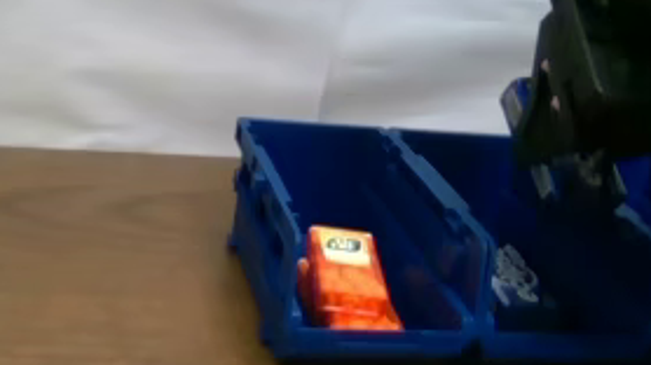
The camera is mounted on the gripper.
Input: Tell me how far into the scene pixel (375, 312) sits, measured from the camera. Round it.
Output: 16 in.
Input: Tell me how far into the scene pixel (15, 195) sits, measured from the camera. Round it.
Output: 20 in.
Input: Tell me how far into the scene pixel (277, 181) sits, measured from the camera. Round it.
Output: 17 in.
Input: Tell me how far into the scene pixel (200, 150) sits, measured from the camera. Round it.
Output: 25 in.
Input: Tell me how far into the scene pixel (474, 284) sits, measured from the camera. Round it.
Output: 16 in.
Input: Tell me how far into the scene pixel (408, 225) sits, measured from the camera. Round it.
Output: 18 in.
